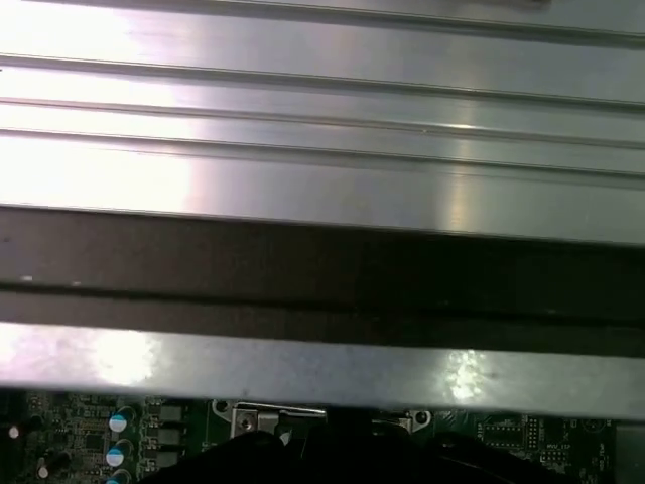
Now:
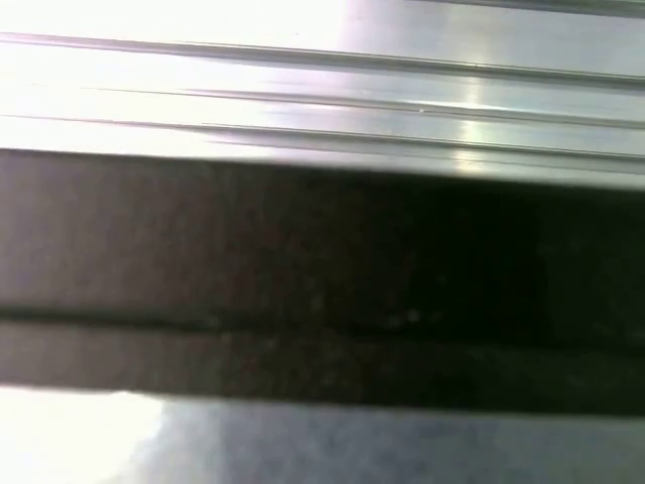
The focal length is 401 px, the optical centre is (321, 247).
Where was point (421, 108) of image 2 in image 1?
[425, 128]
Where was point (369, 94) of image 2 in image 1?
[373, 114]
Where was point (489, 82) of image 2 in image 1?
[489, 105]
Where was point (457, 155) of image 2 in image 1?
[454, 170]
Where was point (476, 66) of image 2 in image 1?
[475, 88]
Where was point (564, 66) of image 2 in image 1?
[559, 90]
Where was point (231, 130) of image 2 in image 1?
[239, 148]
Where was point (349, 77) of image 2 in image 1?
[354, 98]
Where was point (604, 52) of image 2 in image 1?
[596, 78]
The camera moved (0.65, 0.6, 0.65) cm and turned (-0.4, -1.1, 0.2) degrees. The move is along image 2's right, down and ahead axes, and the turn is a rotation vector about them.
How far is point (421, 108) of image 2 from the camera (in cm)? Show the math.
Match in image 1: (425, 128)
Lens distortion: small
With the camera's turn undone = (425, 128) rotated by (0.4, 1.1, -0.2) degrees = (433, 124)
Parallax in y = 124 - 108 = 16 px
Pixels from centre = 124 - 247 = -123 px
Depth = (focal length × move down - pixels from centre × move ahead) / parallax = (401 × 0.6 - (-123) × 0.65) / 16 = (240.6 - (-79.95)) / 16 = 320.55 / 16 = 20.0 cm
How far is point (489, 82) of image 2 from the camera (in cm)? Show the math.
Match in image 1: (489, 105)
Lens distortion: small
With the camera's turn undone = (489, 105) rotated by (0.4, 1.1, -0.2) degrees = (498, 100)
Parallax in y = 100 - 82 = 18 px
Pixels from centre = 100 - 247 = -147 px
Depth = (focal length × move down - pixels from centre × move ahead) / parallax = (401 × 0.6 - (-147) × 0.65) / 18 = (240.6 - (-95.55)) / 18 = 336.15 / 18 = 18.7 cm
